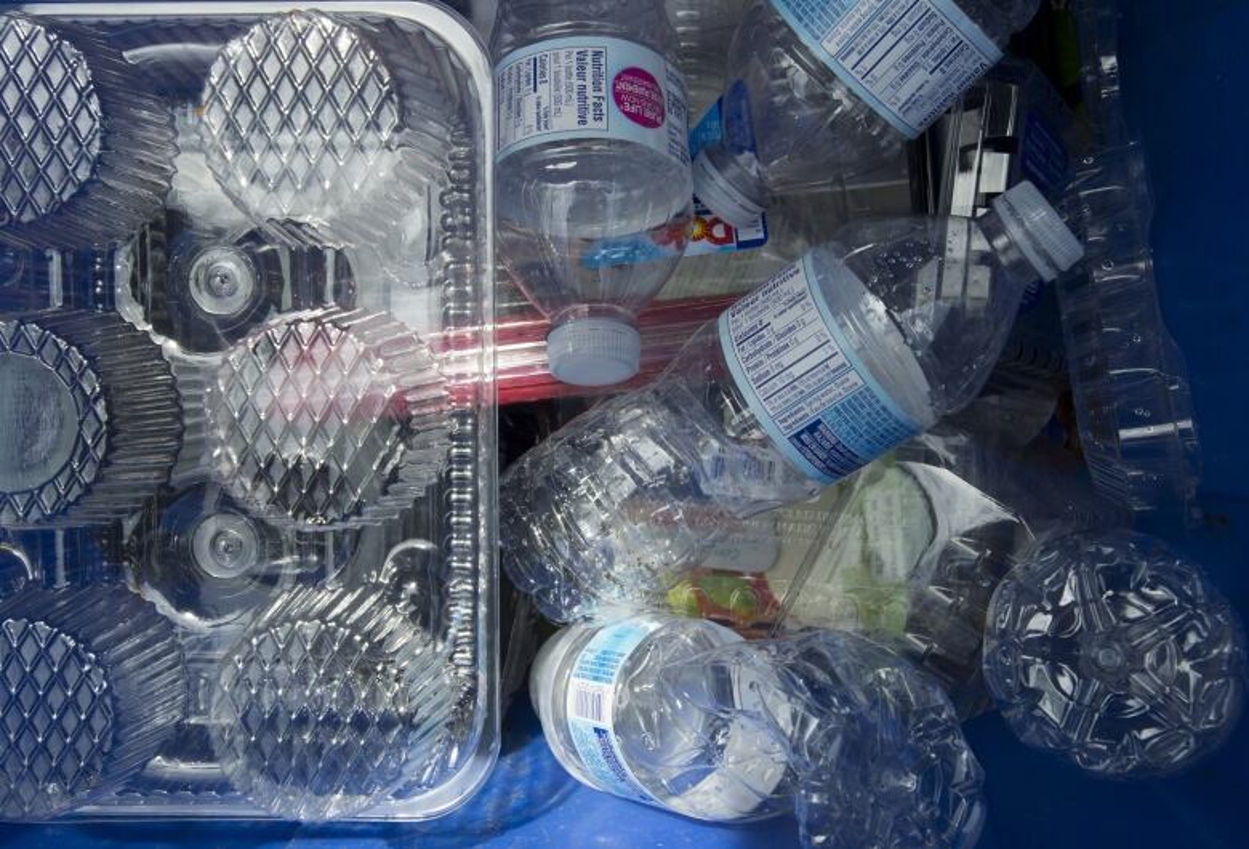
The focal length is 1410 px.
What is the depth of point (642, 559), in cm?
52.0
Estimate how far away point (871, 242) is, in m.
0.459
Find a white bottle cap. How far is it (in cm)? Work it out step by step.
Location: (1038, 231)
Edges: (1008, 191), (1067, 268)
Span in pixels = sqrt((1067 - 1008)^2 + (268 - 191)^2) = 97 px
Real span ≈ 2.9 cm
Depth = focal length * real span / span in pixels = 1410 * 2.9 / 97 = 42.2 cm
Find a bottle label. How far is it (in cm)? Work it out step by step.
Location: (809, 378)
Edges: (755, 290), (863, 465)
Span in pixels = sqrt((863 - 755)^2 + (465 - 290)^2) = 206 px
Real span ≈ 6.0 cm
Depth = focal length * real span / span in pixels = 1410 * 6.0 / 206 = 41.1 cm
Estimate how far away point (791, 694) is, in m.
0.438
